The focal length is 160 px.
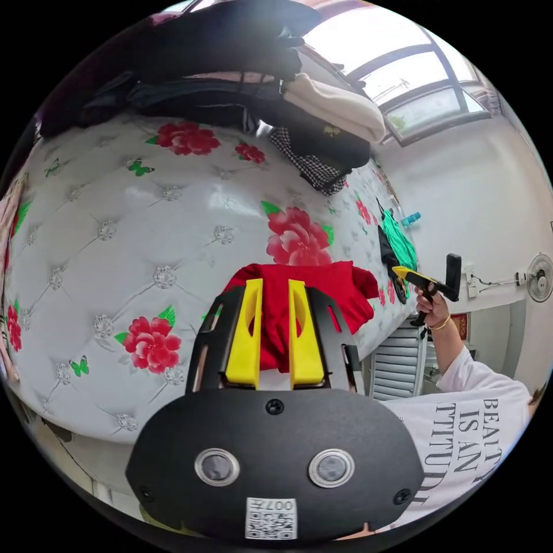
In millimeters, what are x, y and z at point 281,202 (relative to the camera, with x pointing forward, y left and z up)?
(390, -7, 202)

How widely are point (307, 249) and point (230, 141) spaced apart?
0.370 meters

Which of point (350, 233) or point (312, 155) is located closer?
point (312, 155)

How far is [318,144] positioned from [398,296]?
93.7 centimetres

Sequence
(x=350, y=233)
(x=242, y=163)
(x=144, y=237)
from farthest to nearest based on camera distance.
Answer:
(x=350, y=233), (x=242, y=163), (x=144, y=237)

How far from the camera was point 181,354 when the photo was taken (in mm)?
208

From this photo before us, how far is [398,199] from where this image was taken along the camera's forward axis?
1.558 meters

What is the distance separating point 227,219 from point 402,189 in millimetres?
2281

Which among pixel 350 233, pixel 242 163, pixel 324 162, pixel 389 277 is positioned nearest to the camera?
pixel 242 163

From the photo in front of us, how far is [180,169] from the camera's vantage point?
24.9 centimetres

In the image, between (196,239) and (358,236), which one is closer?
(196,239)

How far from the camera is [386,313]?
680 millimetres

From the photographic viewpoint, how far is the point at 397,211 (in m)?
1.502

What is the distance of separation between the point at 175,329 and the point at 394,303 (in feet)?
3.273

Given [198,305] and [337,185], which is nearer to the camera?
[198,305]

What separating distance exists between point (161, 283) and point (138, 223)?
112 millimetres

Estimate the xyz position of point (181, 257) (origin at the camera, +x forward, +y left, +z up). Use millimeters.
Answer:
(237, 159, 38)

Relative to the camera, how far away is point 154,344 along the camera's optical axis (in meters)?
0.189

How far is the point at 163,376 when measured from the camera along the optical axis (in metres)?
0.181

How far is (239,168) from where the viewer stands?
33.4cm

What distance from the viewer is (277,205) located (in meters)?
0.381

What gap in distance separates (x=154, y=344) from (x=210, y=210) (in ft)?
0.828

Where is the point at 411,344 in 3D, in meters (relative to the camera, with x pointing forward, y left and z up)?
(1.397, -1.527, -0.725)
